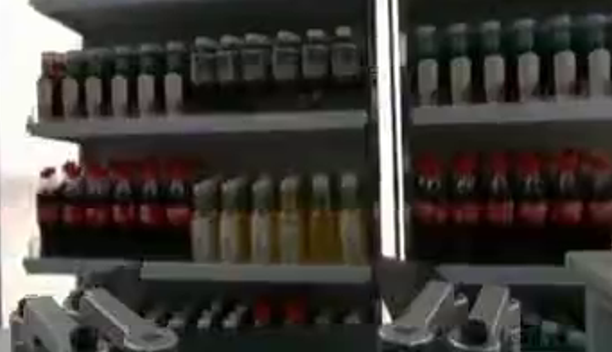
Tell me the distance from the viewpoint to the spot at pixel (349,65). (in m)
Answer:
Depth: 1.440 metres.
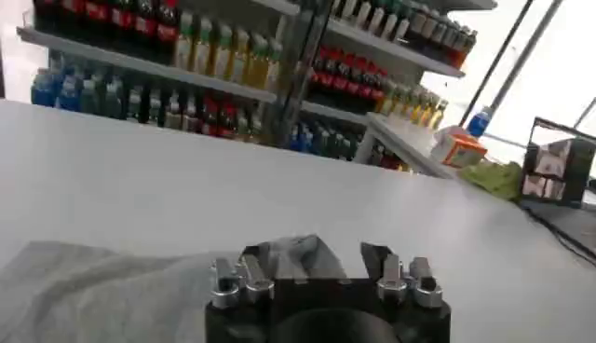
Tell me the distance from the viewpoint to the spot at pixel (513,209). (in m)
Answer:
Depth: 0.814 metres.
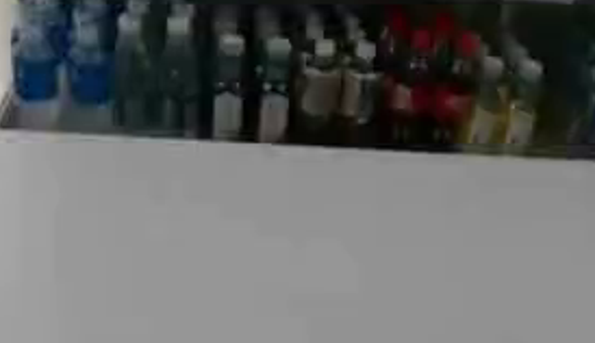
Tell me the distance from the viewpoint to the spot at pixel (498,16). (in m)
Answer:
Depth: 1.170 metres.
